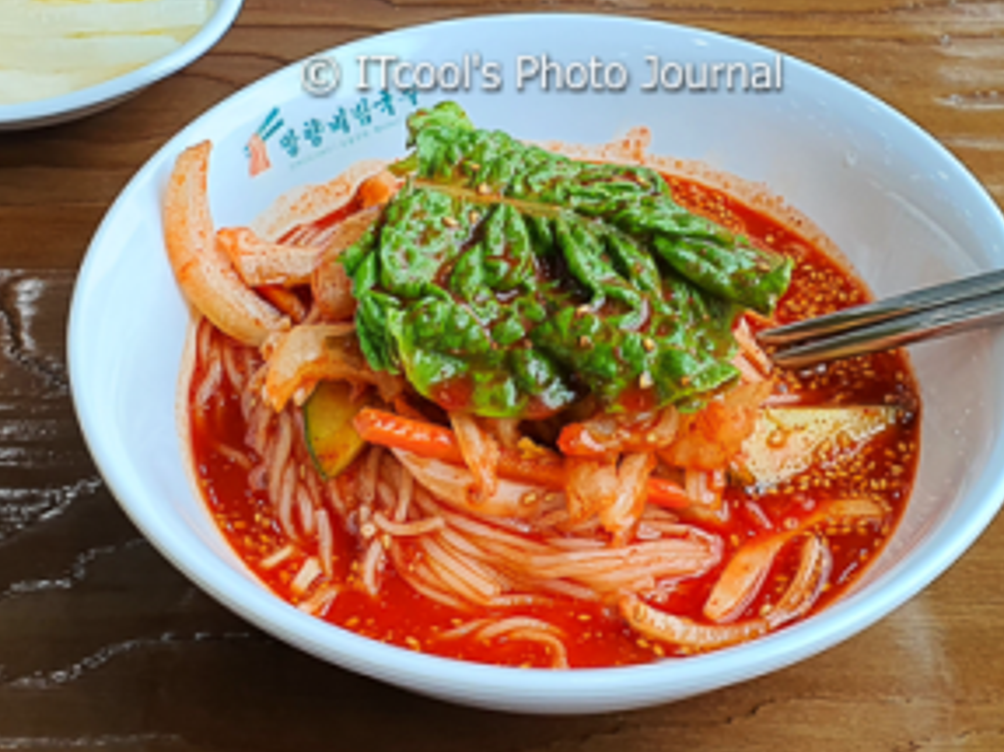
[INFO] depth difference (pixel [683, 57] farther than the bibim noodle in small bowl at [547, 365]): 4.0 inches.
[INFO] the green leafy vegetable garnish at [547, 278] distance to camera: 17.3 inches.
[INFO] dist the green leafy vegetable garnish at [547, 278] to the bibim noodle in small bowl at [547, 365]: 0.8 inches.
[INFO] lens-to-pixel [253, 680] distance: 17.4 inches.
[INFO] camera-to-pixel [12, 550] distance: 18.4 inches.
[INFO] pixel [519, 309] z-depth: 16.9 inches.
